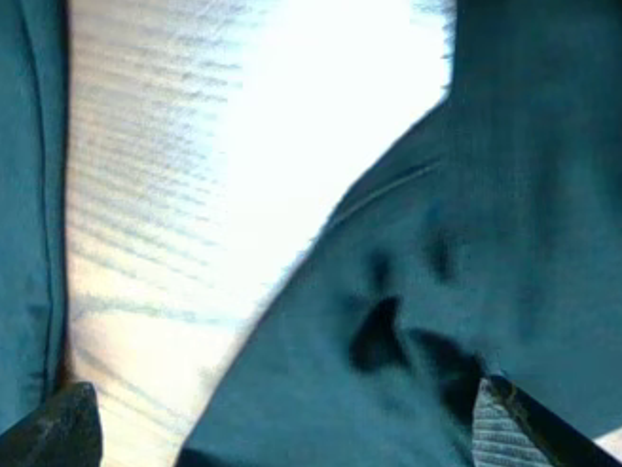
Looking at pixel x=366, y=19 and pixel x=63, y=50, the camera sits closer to pixel x=366, y=19.
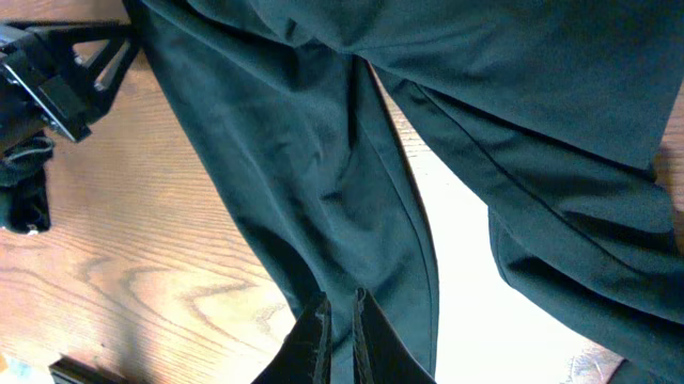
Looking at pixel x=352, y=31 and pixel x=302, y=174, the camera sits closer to pixel x=352, y=31.
